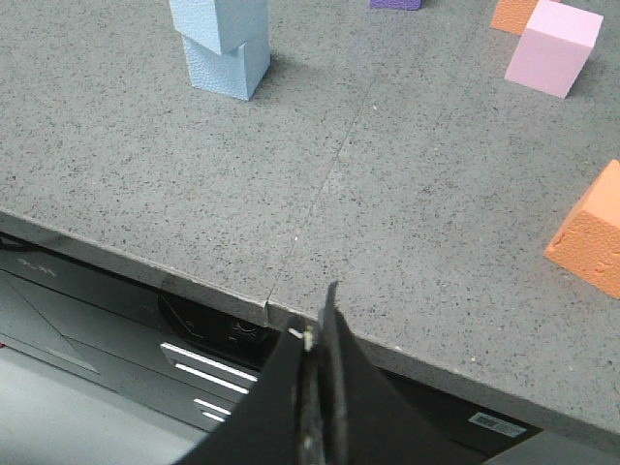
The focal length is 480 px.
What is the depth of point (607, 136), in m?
0.449
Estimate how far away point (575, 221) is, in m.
0.330
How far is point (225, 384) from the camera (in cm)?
63.2
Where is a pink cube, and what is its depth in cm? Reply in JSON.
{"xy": [553, 47], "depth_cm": 44.8}
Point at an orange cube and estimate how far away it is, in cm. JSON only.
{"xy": [592, 237], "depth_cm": 32.9}
